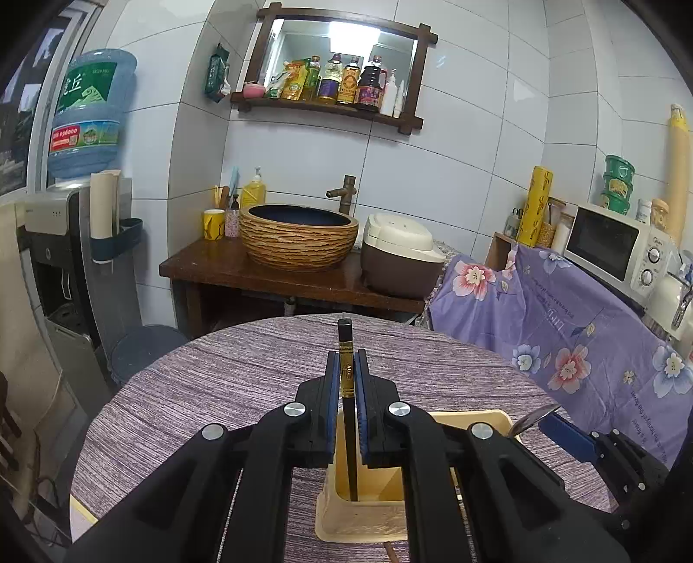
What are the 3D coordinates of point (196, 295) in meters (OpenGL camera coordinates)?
(-0.452, -0.014, -0.708)

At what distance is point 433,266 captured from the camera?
67.6cm

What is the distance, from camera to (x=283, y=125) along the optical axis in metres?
0.901

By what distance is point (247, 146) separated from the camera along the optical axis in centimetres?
92.4

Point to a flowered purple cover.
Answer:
(584, 338)

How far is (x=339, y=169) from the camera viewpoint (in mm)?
997

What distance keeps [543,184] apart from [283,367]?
1164 millimetres

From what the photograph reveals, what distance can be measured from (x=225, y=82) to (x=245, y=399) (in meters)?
0.918

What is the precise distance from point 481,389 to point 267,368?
1.225 feet

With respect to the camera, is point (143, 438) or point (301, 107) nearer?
point (143, 438)

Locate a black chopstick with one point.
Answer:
(346, 346)

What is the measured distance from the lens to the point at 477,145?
960 mm

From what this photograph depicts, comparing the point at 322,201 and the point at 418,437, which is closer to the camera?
the point at 418,437

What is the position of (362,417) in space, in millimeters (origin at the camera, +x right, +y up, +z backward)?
(5, -40, -77)

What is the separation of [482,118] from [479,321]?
0.917 m

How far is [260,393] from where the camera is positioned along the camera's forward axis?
0.340 meters

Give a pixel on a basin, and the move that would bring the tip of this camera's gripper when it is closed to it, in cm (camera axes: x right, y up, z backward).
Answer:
(299,236), offset (-12.4, 17.5, -54.0)

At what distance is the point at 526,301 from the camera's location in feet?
2.819

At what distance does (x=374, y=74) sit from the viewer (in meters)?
0.738

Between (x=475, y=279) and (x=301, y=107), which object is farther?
(x=301, y=107)

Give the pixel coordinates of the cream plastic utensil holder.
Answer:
[368, 521]
